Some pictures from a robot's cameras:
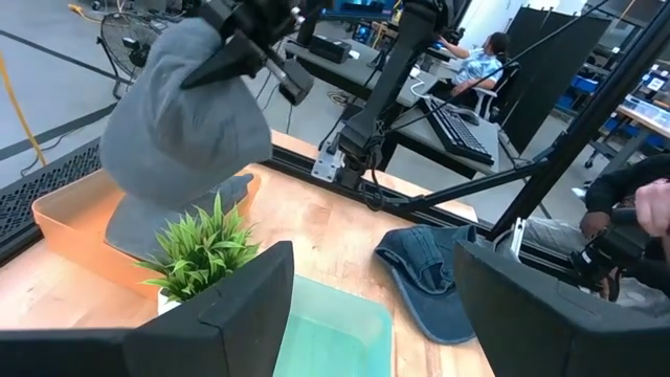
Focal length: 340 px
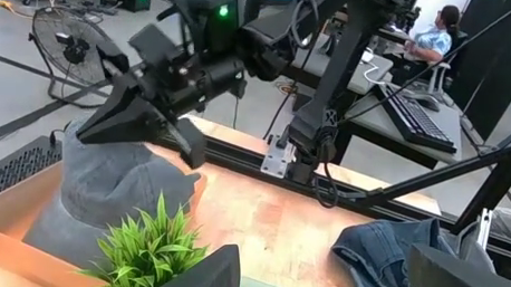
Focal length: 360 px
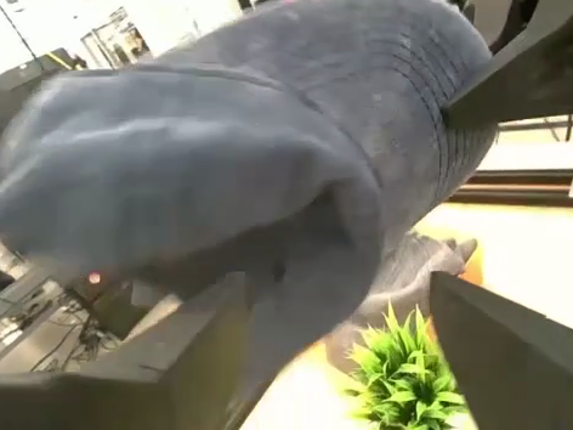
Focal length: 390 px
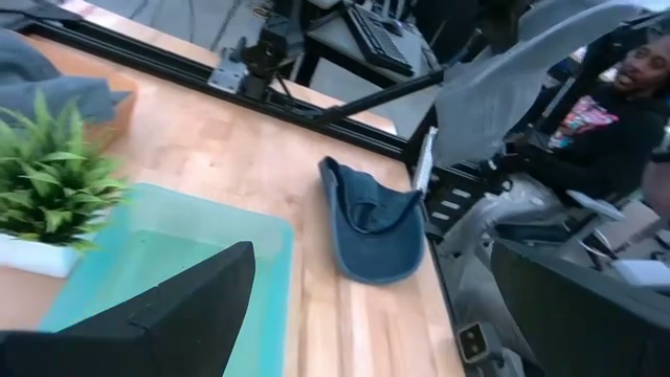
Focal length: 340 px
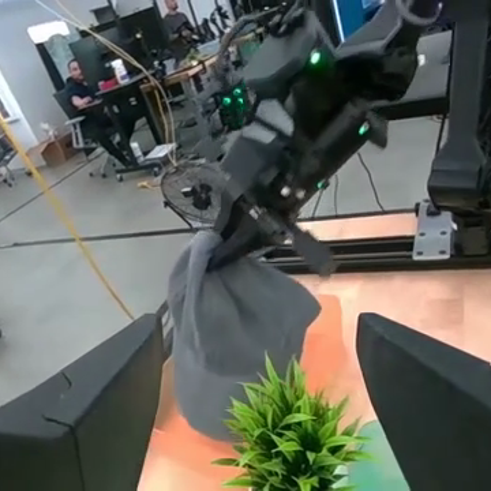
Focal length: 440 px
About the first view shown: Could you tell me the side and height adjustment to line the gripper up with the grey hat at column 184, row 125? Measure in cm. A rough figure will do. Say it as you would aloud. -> Sixteen centimetres to the left, zero centimetres up
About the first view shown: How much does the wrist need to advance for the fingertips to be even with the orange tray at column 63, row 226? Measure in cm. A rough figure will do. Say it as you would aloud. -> Twenty-four centimetres
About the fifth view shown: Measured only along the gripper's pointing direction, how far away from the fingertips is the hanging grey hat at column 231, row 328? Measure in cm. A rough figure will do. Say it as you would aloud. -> Twenty-eight centimetres
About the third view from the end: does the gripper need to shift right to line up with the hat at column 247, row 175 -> No
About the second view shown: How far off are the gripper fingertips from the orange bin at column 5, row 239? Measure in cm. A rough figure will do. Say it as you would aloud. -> Forty-two centimetres
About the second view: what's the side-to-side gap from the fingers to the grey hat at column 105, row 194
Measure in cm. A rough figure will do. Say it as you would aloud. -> Twenty-three centimetres to the left
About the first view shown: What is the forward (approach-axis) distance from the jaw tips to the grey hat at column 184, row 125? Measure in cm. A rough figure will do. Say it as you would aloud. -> Twenty-four centimetres
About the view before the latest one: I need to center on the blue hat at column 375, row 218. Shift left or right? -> Right
